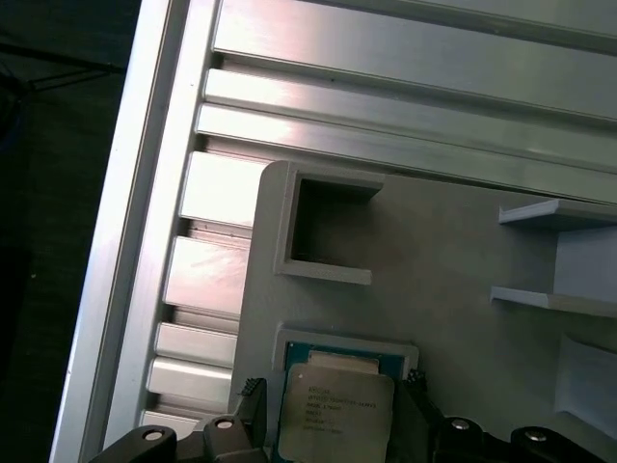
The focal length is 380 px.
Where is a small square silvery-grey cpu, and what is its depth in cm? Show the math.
Pixel: (337, 410)
Edges: (282, 410), (390, 425)
Apparent size = sqrt((390 - 282)^2 + (425 - 410)^2) = 109 px
Actual size: about 4.3 cm
Depth = focal length * actual size / apparent size = 380 * 4.3 / 109 = 15.0 cm
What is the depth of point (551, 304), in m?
0.128
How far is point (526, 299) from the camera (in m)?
0.139
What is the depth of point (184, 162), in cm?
17.6
